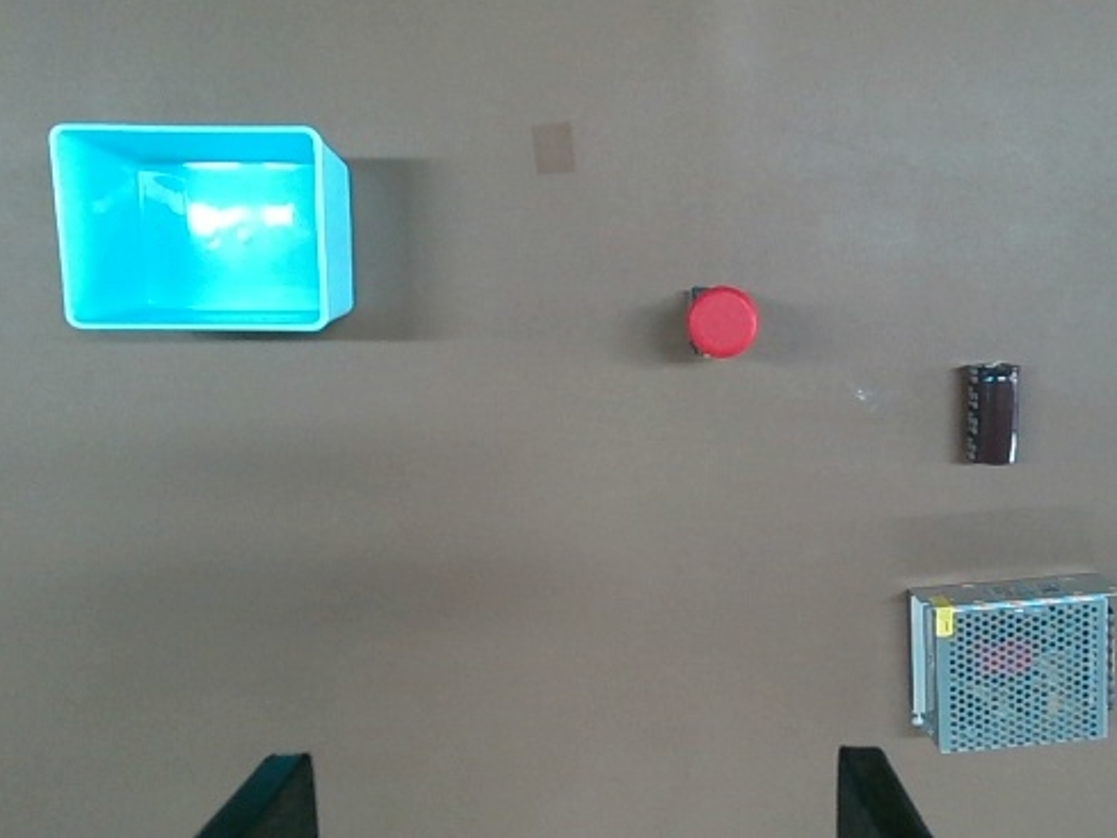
[request] Across, is the red button at (x=725, y=311) bigger than 2 cm?
[reply] yes
